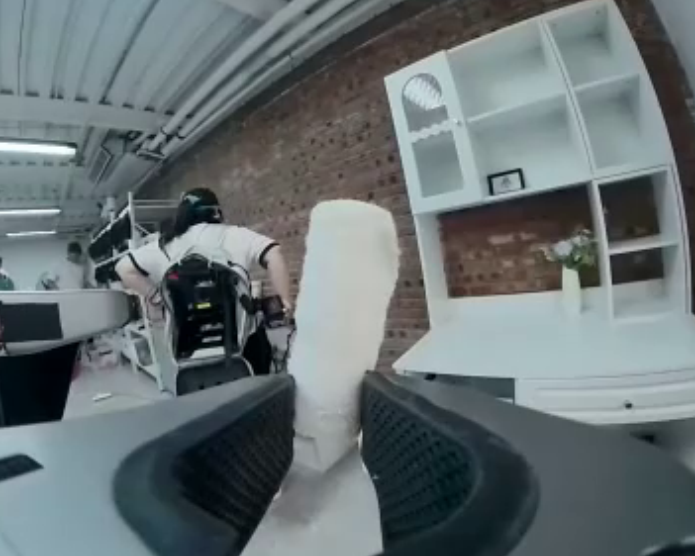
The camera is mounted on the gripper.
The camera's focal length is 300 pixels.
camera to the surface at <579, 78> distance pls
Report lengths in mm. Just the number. 887
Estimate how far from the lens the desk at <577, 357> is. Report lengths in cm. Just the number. 76.8
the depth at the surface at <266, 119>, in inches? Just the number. 81.3
